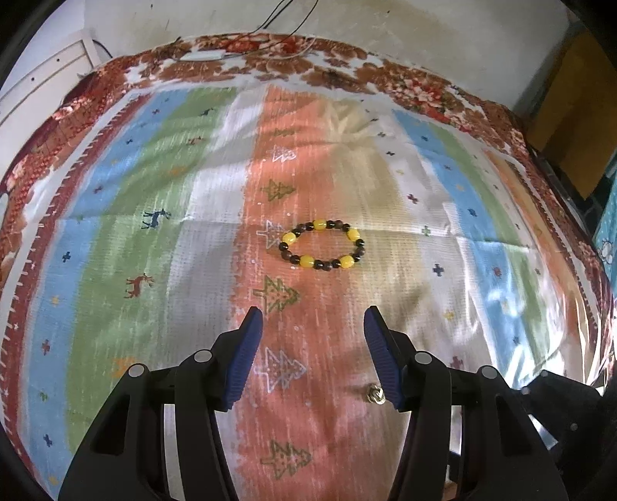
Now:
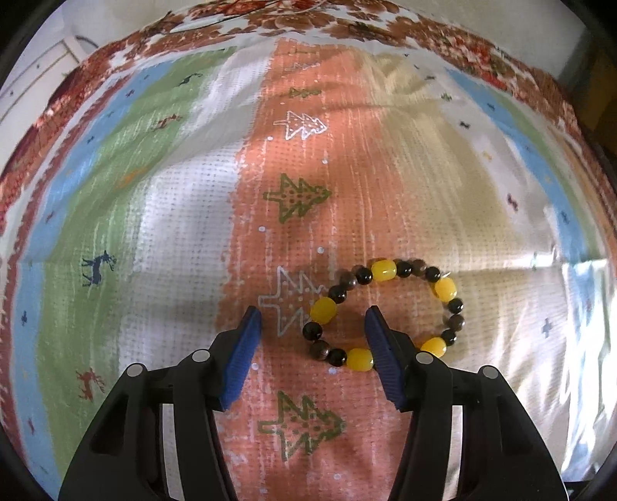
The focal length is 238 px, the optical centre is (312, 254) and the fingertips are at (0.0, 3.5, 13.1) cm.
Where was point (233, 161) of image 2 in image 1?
[244, 170]
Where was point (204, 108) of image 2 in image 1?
[220, 136]
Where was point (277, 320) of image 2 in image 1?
[266, 241]
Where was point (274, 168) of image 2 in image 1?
[266, 176]
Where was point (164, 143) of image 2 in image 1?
[196, 154]
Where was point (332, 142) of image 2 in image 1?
[298, 164]
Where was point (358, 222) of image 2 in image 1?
[308, 203]
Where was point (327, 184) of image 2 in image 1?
[293, 185]
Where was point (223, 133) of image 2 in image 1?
[235, 154]
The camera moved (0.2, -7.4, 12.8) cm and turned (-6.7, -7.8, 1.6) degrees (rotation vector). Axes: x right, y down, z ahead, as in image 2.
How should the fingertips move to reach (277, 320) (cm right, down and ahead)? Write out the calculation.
Match in image 1: (266, 241)
Lens distortion: small
Without the rotation = (266, 241) rotated by (6.7, 7.8, -1.6) degrees = (298, 214)
Disparity in y = 214 - 320 = -106 px
Pixels from centre = 214 - 254 = -40 px
Depth = (focal length * move down - pixels from centre * move ahead) / disparity = (238 * (-7.4) - (-40) * 12.8) / (-106) = (-1761.2 - (-512)) / (-106) = -1249.2 / (-106) = 11.8 cm
Right of the camera = (x - centre x) * depth / focal length = (277 - 312) * 11.8 / 238 = -1.7 cm
Down from the camera = (y - centre y) * depth / focal length = (320 - 254) * 11.8 / 238 = 3.3 cm
From the fingertips = (right, down, depth) - fingertips = (-1.7, 3.3, 11.8) - (0.0, 3.5, 13.1) = (-1.7, -0.2, -1.3) cm
Would closing now pinch that exact spot? yes
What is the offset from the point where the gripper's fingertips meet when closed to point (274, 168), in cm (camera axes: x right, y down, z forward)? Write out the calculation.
Match in image 1: (266, 176)
Lens distortion: too large to triangulate
Depth by eye ~ 15.5 cm
Right of the camera ~ -2.6 cm
Down from the camera ~ -6.0 cm
From the fingertips = (right, down, depth) - fingertips = (-2.6, -6.0, 15.5) - (0.0, 3.5, 13.1) = (-2.6, -9.5, 2.4) cm
Would closing now pinch that exact spot? no
